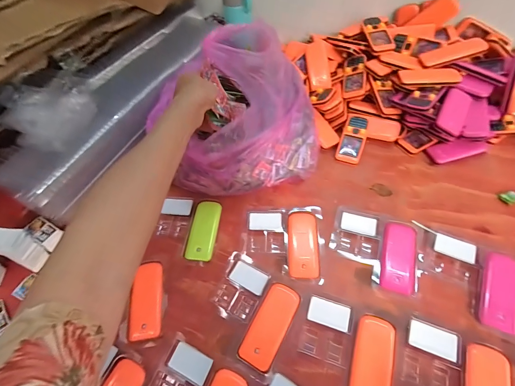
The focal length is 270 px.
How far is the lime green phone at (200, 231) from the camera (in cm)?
44.3
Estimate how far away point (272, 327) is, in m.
0.35
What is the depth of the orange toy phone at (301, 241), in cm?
41.9
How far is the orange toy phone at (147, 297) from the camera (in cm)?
38.4
